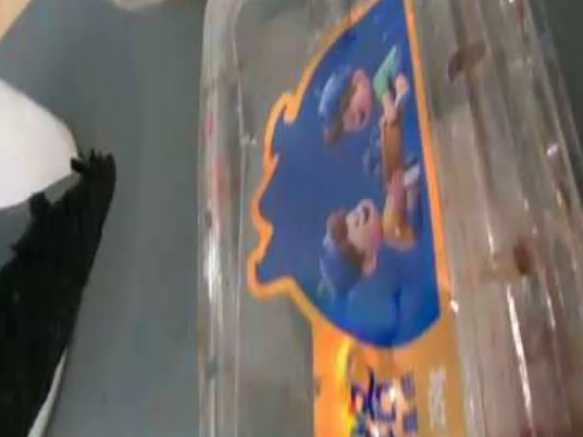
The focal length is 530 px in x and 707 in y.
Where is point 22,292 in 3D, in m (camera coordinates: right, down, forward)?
(-0.044, 0.009, 0.086)

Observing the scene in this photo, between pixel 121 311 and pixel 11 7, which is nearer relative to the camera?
pixel 121 311

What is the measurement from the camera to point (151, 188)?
9.96 inches

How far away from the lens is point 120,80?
0.299m

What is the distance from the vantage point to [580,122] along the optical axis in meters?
0.124

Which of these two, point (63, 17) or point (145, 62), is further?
point (63, 17)

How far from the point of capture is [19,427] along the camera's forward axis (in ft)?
0.281

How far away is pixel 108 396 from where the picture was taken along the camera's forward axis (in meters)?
0.250

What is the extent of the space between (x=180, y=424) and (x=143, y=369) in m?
0.033

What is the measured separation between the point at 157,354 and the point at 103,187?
0.393 ft

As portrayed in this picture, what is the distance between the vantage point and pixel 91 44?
340 millimetres

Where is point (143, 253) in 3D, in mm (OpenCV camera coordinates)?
(-70, 12, 249)

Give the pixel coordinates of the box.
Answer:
[376, 216]

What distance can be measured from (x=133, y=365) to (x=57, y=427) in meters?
0.072

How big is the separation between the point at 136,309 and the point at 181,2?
117 mm

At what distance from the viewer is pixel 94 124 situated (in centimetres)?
31.4

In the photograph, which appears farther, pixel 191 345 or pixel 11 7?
pixel 11 7

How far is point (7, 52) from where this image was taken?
51.4 cm
